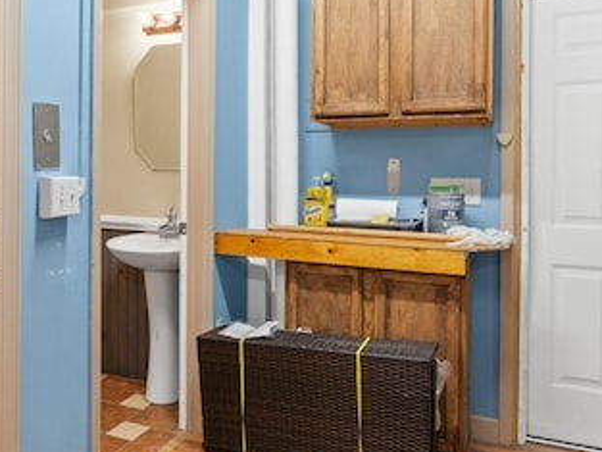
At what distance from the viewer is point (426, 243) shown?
2.74m

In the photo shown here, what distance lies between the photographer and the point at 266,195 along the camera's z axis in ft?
10.6

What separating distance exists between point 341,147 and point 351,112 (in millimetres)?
317

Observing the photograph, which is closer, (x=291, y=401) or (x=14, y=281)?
(x=14, y=281)

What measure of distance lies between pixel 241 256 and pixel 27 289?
1.37m

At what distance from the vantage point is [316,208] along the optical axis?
10.4ft

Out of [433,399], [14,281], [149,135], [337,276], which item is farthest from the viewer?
[149,135]

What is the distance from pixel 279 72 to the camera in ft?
10.2

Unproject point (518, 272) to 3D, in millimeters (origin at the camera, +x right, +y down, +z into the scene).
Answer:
(952, 197, 2987)

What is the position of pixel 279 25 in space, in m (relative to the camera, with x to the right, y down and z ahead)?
(-0.11, -0.99, 3.10)

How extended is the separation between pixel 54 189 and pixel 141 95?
1.90m

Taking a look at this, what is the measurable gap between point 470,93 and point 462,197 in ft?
1.61

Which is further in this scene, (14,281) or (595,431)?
(595,431)

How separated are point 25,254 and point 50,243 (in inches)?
4.2

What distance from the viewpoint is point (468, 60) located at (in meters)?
2.75

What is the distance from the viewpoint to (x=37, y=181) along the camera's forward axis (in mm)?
1838

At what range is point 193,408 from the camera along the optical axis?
2949 millimetres

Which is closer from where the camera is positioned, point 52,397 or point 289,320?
point 52,397

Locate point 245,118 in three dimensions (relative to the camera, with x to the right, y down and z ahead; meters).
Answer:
(-0.29, -0.55, 3.20)

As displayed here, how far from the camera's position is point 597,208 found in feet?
9.61

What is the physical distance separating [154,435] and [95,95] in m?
1.64

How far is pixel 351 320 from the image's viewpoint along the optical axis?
2.89 metres

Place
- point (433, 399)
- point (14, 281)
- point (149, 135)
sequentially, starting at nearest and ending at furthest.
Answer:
point (14, 281)
point (433, 399)
point (149, 135)
